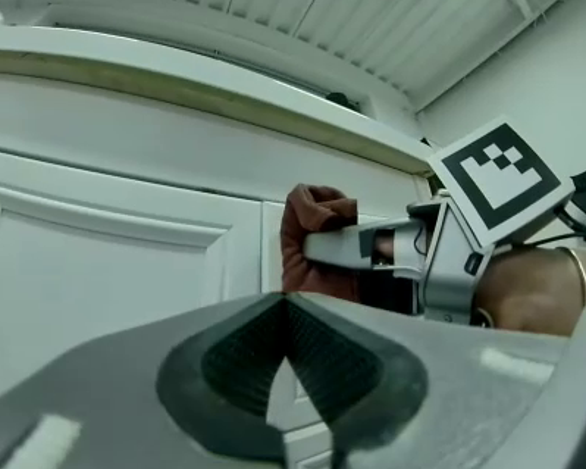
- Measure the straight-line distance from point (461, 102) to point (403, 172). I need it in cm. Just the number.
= 289.5
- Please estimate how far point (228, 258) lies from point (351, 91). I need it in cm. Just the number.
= 267.1
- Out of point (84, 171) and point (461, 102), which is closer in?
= point (84, 171)
